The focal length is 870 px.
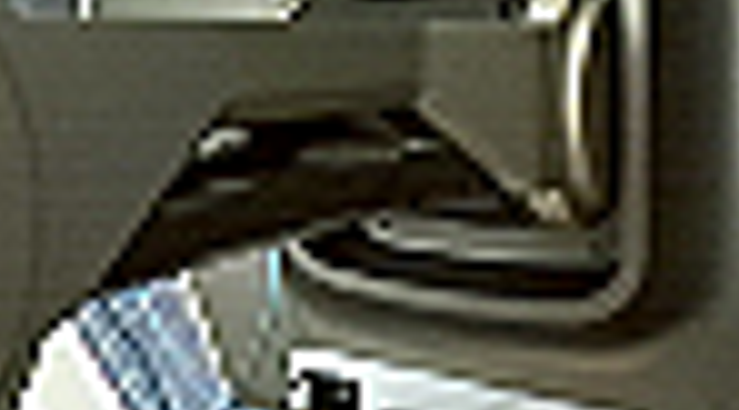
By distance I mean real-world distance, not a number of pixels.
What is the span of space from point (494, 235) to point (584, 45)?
146mm

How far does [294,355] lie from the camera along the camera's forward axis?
1.888 ft

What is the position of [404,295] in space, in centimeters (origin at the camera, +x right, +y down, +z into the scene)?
(1.8, 5.0, 50.6)

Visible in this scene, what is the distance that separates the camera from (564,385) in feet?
1.621

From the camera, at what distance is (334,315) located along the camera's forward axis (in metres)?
0.559

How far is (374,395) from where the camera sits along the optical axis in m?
0.546

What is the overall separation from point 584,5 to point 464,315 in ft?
0.613

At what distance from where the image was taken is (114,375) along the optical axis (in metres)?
1.150

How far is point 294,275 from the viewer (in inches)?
22.39

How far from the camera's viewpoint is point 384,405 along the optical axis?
0.543 m

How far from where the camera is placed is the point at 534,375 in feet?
1.645

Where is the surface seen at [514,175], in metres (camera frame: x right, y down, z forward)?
(0.063, -0.014, 0.405)

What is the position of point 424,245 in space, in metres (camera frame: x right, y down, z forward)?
(0.031, 0.023, 0.546)

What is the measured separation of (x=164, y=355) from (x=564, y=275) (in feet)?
2.365

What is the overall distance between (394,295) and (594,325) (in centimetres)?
10.5

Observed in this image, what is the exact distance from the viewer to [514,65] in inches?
15.52
